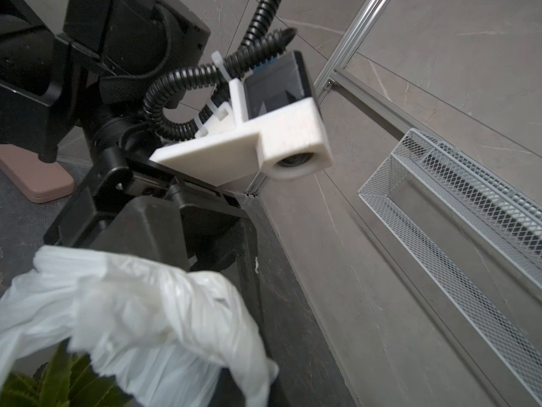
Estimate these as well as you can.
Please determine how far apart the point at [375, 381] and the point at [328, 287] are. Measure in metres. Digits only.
0.186
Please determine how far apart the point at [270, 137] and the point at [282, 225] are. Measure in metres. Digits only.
0.639
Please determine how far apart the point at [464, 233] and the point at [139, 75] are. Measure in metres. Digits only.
0.504
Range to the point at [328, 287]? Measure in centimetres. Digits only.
57.8
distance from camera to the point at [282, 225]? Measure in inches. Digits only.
28.7
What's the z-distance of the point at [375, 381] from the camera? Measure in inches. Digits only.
18.5
